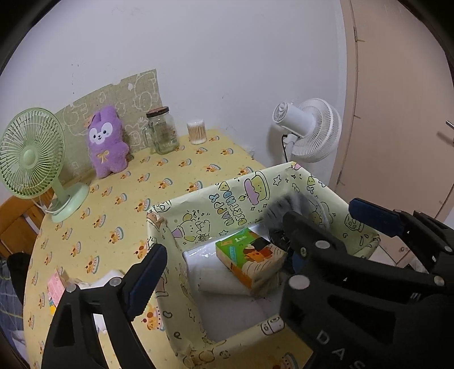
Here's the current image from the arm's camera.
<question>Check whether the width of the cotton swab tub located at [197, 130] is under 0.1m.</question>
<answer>Yes.</answer>
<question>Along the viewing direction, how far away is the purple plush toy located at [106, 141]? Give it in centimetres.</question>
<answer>40.7cm.</answer>
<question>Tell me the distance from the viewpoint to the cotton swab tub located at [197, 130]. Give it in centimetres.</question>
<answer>50.9cm.</answer>
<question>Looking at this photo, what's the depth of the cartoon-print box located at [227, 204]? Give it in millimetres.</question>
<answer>207mm.</answer>
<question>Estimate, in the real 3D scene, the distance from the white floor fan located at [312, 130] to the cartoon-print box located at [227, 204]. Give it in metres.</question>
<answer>0.575m.</answer>
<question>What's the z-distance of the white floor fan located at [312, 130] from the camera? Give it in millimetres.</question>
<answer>594mm.</answer>
